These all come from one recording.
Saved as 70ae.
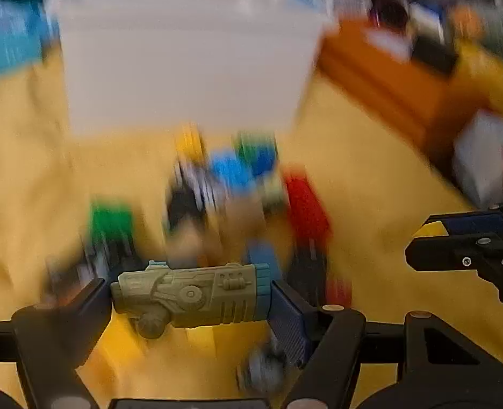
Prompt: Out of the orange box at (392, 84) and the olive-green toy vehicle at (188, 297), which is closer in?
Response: olive-green toy vehicle

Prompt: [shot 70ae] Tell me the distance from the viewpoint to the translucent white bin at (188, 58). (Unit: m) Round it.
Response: 0.34

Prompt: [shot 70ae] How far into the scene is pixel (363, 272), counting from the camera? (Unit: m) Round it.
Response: 0.31

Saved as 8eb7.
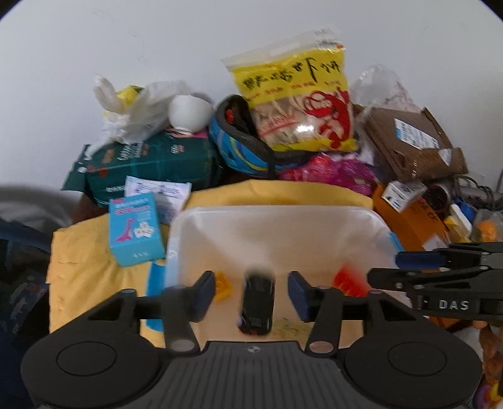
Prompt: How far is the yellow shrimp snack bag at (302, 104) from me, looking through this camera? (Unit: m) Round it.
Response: 0.43

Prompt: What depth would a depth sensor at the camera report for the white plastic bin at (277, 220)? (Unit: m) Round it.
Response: 0.29

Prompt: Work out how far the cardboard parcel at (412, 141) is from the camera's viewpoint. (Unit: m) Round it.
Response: 0.40

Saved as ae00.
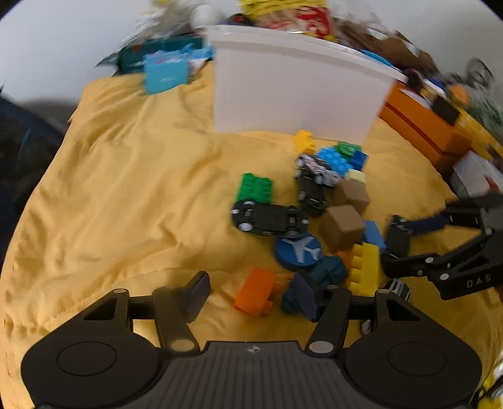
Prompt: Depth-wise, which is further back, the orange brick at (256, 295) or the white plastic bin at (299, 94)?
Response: white plastic bin

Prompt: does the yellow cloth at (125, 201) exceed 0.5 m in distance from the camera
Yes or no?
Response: No.

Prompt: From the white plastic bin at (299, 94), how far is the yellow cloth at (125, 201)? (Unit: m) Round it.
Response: 0.23

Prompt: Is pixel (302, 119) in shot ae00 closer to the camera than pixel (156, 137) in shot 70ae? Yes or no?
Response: Yes.

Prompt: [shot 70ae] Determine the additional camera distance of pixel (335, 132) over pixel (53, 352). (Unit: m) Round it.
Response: 0.40

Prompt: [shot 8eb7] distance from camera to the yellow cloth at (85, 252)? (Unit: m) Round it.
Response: 0.32

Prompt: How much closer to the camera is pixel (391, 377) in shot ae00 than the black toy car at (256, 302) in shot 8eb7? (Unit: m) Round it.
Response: 0.09

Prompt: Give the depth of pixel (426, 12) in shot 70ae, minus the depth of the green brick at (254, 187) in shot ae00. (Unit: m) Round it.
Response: 0.35

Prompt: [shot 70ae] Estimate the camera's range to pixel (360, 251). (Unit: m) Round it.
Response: 0.33

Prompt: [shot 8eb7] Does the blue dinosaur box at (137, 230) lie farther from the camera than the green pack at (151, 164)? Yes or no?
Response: No.

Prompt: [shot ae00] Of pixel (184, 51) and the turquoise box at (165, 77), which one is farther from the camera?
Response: pixel (184, 51)

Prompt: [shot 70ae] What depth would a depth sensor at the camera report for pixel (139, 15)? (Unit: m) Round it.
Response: 0.29

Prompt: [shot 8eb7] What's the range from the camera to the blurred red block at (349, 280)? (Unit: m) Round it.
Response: 0.34

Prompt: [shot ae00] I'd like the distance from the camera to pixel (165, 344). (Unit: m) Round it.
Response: 0.06

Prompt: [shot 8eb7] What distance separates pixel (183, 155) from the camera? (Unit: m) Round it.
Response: 0.42

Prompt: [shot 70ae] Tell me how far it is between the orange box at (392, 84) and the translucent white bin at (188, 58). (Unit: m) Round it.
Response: 0.30

